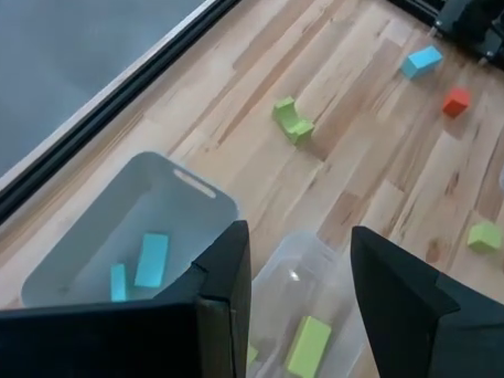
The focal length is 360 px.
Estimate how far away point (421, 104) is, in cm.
60.1
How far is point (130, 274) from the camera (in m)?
0.418
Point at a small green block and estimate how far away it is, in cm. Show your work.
Location: (486, 233)
Endpoints: (484, 221), (484, 252)
Size in pixels = 252 - 221 = 31 px
Actual size ≈ 4.4 cm
Distance = focal length · actual size / size in pixels = 360 · 4.4 / 31 = 51.1 cm
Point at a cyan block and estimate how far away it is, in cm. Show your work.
Location: (422, 61)
Endpoints: (403, 71), (439, 53)
Size in pixels = √((439 - 403)² + (71 - 53)²) = 40 px
Actual size ≈ 6.9 cm
Distance = focal length · actual size / size in pixels = 360 · 6.9 / 40 = 62.1 cm
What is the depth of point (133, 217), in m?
0.444
